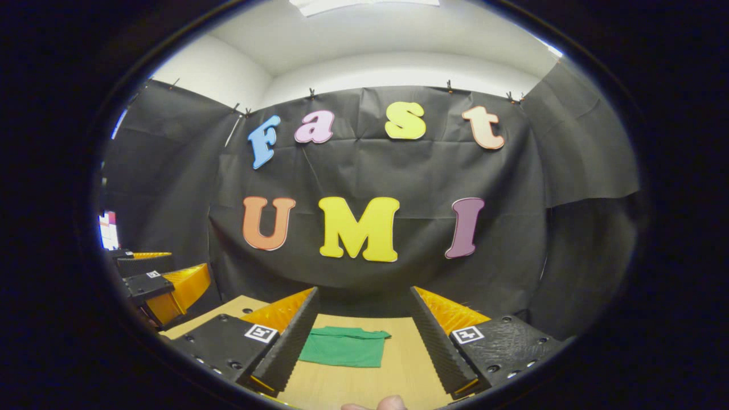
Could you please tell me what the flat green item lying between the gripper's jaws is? It is a folded piece of green fabric.
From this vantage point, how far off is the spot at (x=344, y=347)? approximately 483 mm
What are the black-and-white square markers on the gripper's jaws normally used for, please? Visual tracking by a camera.
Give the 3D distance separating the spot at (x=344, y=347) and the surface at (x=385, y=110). approximately 1269 mm
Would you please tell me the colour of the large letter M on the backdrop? The letter M is yellow.
